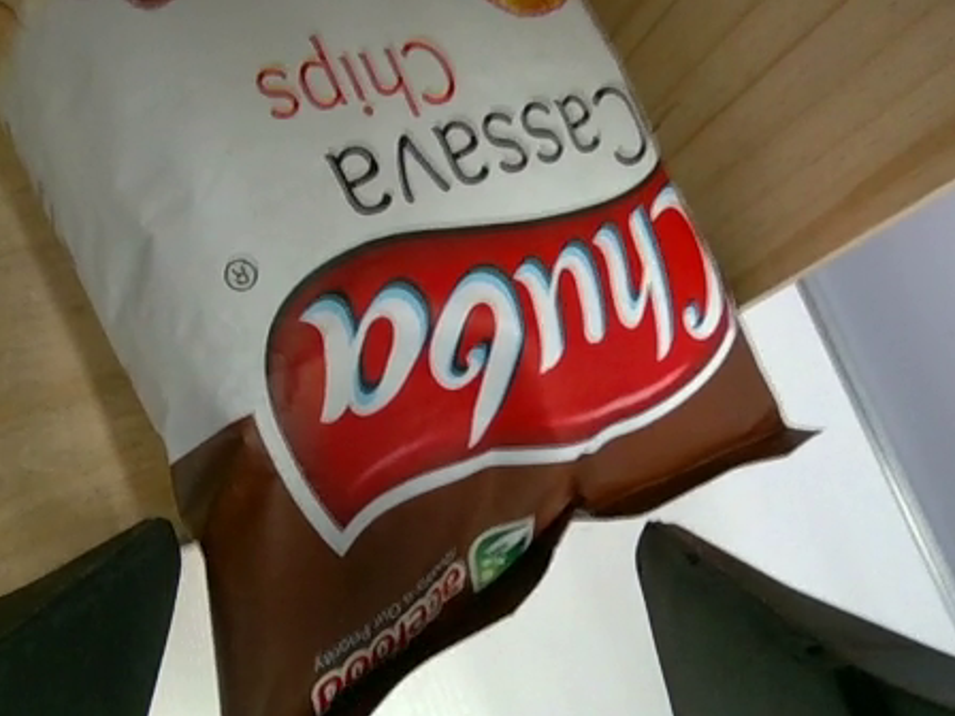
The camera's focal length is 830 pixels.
[INFO] the bag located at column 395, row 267 lateral displacement from the gripper axis (centimeters; positive means right): -0.3
[INFO] the bag distance to camera (centimeters): 14.4
